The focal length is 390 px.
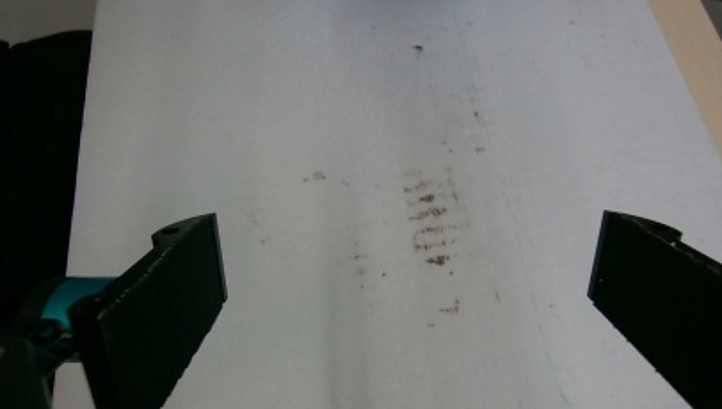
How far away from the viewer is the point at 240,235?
0.261 metres

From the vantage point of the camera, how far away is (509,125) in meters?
0.308

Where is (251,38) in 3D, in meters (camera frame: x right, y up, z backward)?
(-0.089, 0.135, -0.312)

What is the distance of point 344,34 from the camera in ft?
1.056

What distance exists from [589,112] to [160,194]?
1.116 feet

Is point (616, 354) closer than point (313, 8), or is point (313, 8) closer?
point (616, 354)

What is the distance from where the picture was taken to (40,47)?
15.27 inches

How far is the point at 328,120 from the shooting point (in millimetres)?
294

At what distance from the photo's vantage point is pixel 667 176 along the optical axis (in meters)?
0.309

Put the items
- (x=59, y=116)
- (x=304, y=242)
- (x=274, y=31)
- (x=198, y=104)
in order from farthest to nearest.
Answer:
(x=59, y=116) > (x=274, y=31) > (x=198, y=104) > (x=304, y=242)

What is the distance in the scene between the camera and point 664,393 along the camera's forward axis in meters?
0.256

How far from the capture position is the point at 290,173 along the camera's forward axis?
27.8 cm

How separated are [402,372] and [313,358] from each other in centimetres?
5.7

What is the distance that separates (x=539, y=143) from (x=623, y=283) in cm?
24.6

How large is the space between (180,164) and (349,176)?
0.392 ft

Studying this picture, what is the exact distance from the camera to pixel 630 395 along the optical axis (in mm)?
254

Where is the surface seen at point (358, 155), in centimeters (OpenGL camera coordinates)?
(-0.2, 3.6, -28.7)

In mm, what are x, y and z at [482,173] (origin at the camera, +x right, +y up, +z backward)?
(92, 24, -292)

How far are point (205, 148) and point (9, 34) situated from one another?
1.307 metres

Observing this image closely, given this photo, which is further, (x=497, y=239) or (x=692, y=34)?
(x=692, y=34)

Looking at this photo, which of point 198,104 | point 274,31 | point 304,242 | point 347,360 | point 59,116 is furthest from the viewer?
point 59,116

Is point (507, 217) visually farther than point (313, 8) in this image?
No

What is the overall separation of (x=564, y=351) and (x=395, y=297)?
120 millimetres
